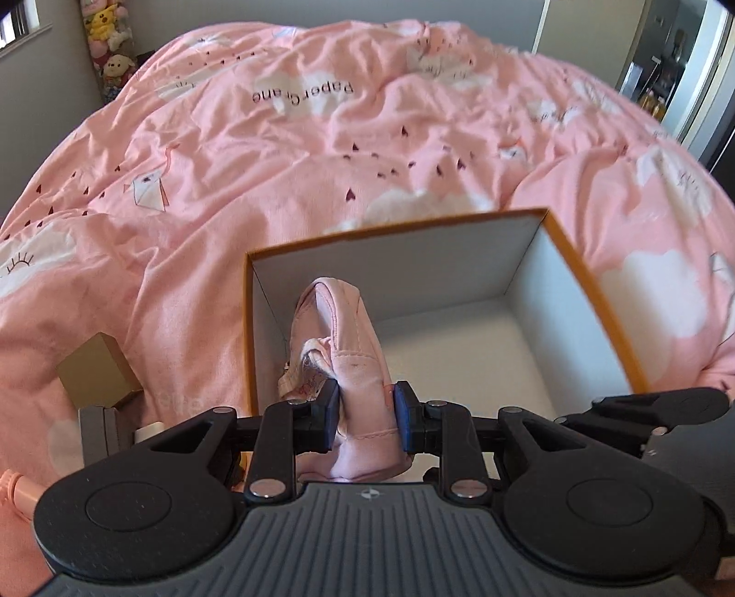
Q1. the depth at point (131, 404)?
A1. 23.9 cm

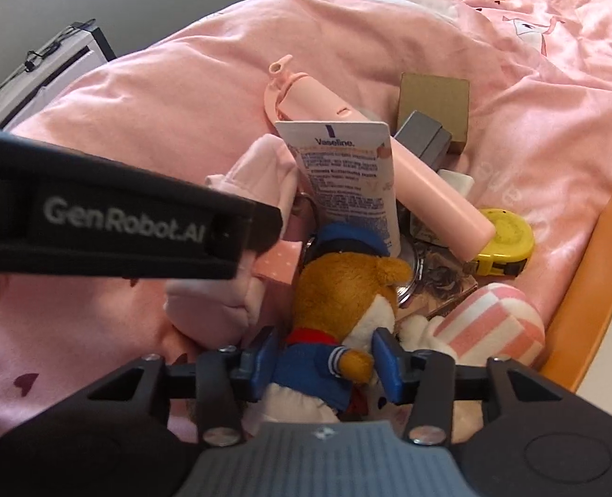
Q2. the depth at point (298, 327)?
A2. 15.5 cm

